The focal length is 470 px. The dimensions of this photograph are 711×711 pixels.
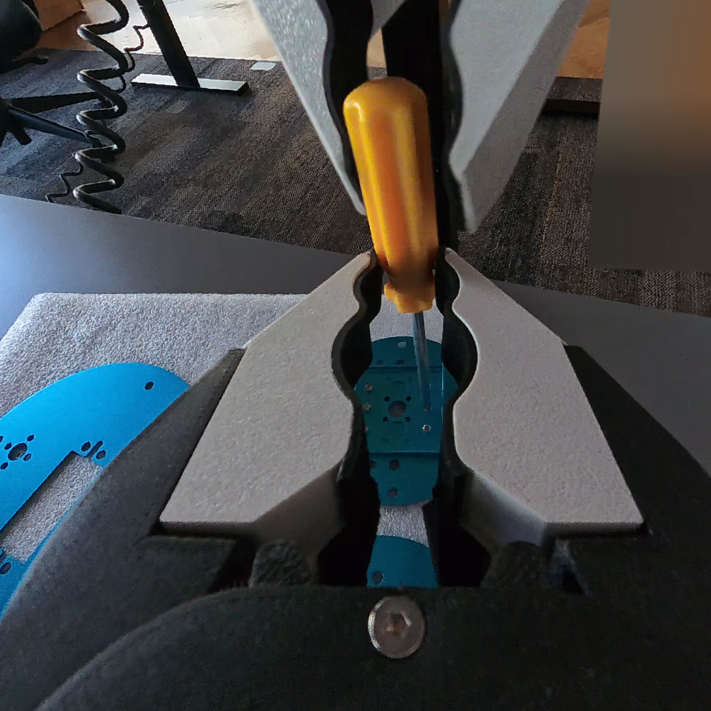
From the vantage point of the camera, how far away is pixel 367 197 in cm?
11.2

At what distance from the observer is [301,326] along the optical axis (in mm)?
104

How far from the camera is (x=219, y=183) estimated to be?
1.58m

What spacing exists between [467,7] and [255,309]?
0.21 metres

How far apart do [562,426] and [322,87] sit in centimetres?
8.4

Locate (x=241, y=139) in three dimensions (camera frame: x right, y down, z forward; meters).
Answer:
(-0.410, -0.811, 1.713)

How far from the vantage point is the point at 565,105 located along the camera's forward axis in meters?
1.42

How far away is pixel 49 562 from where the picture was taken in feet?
0.23

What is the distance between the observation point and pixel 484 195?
0.10m

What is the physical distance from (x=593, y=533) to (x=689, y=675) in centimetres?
1.8

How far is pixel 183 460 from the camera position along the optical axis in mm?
79

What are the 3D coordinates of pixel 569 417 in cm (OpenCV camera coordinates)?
(3.6, 1.0, 7.7)

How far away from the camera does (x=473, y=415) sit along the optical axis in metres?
0.08

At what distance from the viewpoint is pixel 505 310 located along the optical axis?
0.334ft

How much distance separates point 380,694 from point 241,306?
24.0 centimetres

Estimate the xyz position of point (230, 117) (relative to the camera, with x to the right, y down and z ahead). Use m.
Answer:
(-0.480, -0.943, 1.809)
